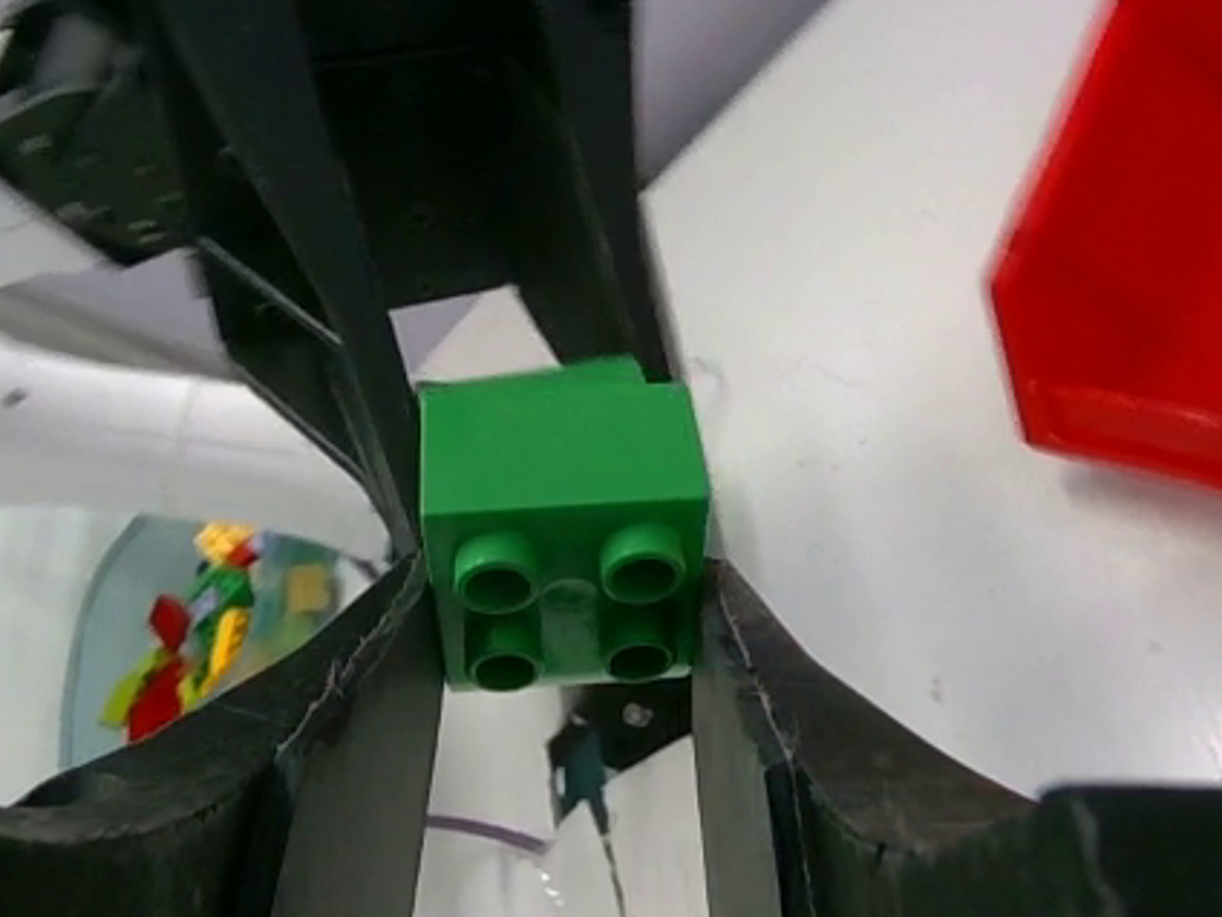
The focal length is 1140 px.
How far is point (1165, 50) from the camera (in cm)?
37.3
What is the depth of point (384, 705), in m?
0.104
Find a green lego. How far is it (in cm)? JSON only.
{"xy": [566, 480], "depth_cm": 12.8}
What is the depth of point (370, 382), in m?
0.163
